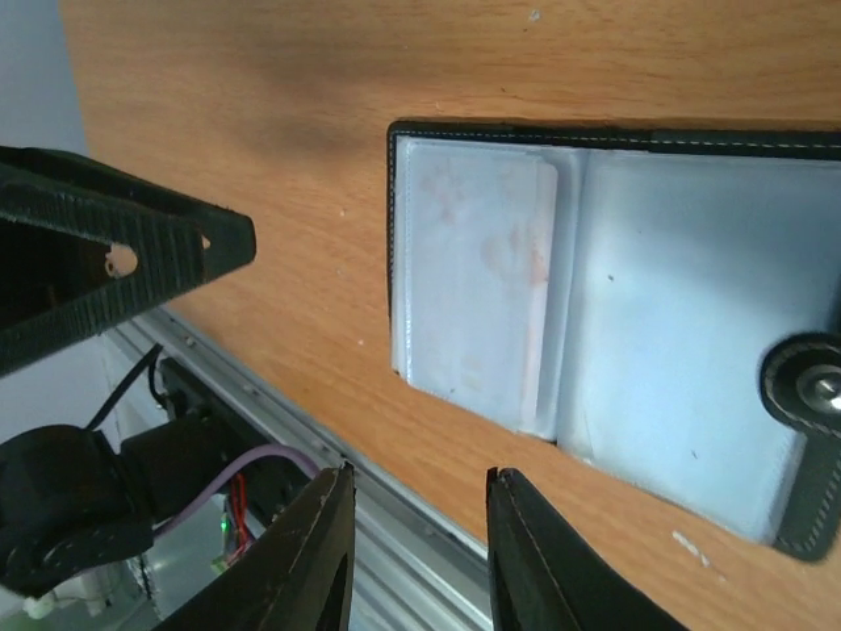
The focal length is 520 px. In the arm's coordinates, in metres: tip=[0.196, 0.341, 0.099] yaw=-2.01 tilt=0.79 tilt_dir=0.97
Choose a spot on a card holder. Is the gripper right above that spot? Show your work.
Card holder: pixel (597, 285)
Spot straight below the gripper: (615, 366)
Error right in the image ~ -0.008 m
Error up in the image ~ 0.023 m
Image right, in the arm's axes = (cos(yaw), sin(yaw)) = (cos(-2.01), sin(-2.01)) = (-0.425, -0.905)
Image up, in the arm's axes = (-sin(yaw), cos(yaw)) = (0.905, -0.425)
Move = error right * image right + error up * image up = -0.008 * (-0.425, -0.905) + 0.023 * (0.905, -0.425) = (0.024, -0.003) m
Target = tip + move = (0.196, 0.341) + (0.024, -0.003) = (0.220, 0.338) m
Length of the move = sqrt(0.024**2 + (-0.003)**2) = 0.024 m
Lined up (within 0.02 m)? 0.024 >= 0.02, so no
